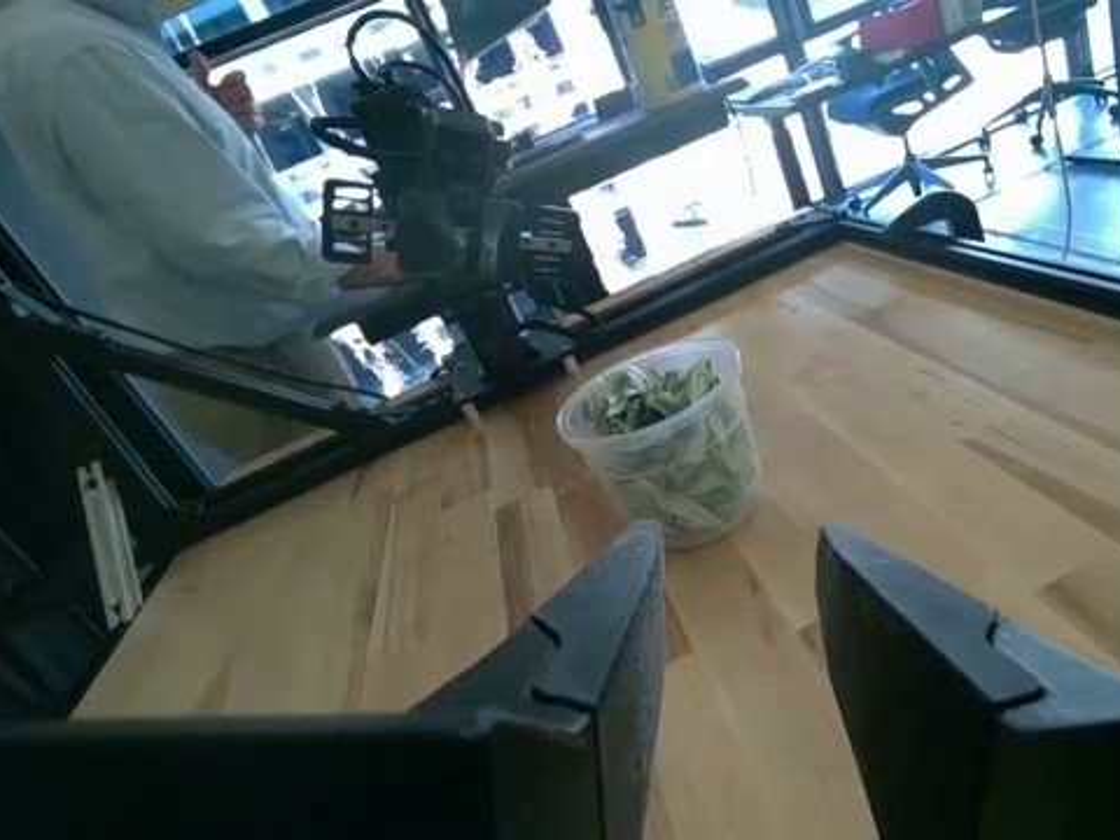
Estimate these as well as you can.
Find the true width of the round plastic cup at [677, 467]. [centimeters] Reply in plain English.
A gripper closing on the round plastic cup at [677, 467] needs an opening of about 8.4 centimeters.
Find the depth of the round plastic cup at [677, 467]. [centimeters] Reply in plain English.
The camera is separated from the round plastic cup at [677, 467] by 38.6 centimeters.
